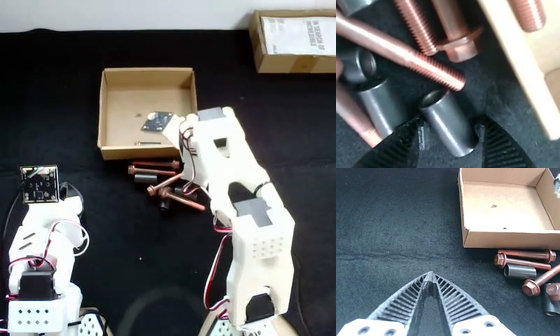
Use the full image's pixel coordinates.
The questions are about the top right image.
**From the viewpoint of this shot, is the flanged bolt at x=338, y=102 under 6 centimetres away? (yes/no)**
no

**From the viewpoint of this shot, is point x=384, y=155 under 21 centimetres away? (yes/no)**
yes

**From the viewpoint of this shot, is the long bolt at x=403, y=8 under 4.3 centimetres away? (yes/no)**
no

